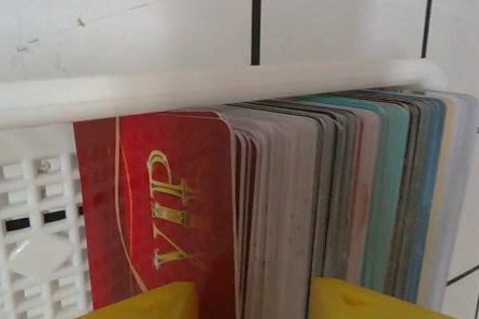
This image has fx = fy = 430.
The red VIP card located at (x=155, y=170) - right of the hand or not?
No

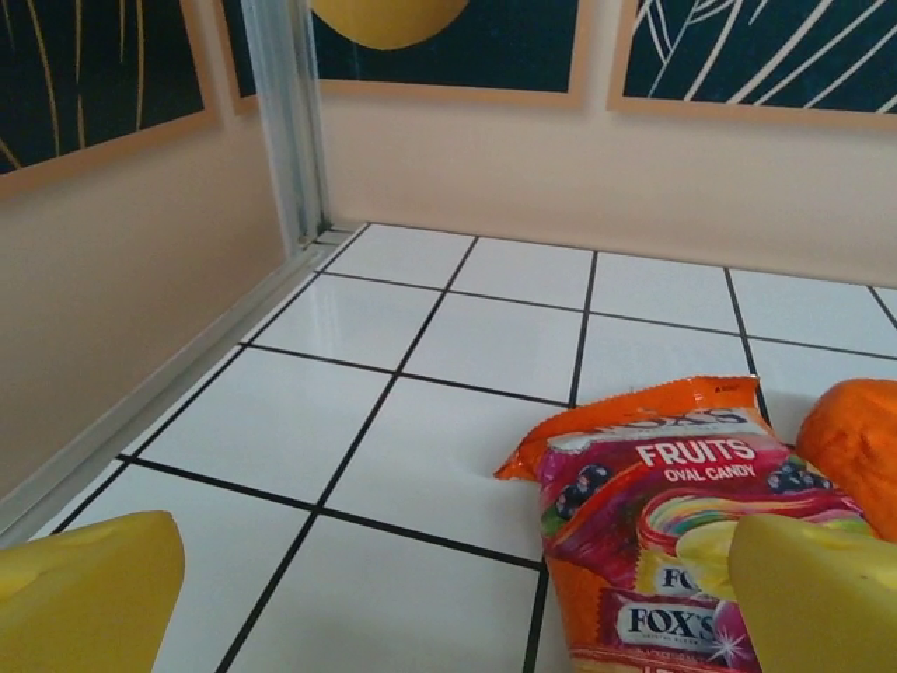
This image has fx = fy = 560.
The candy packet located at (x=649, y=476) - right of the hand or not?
Yes

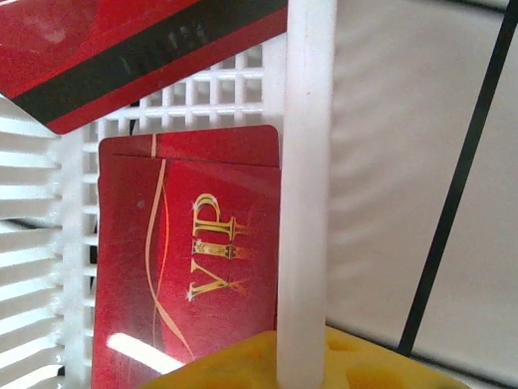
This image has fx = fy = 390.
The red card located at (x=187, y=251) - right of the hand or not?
No

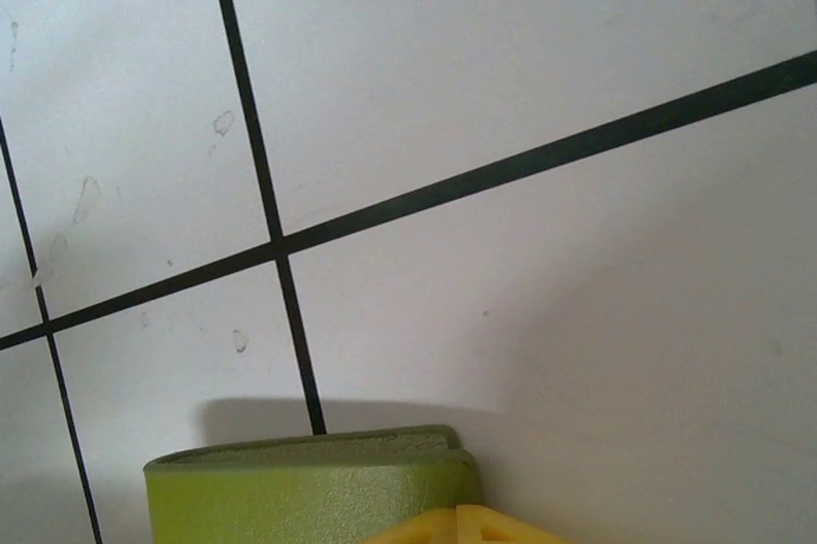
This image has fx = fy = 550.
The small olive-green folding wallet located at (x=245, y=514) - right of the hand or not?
No

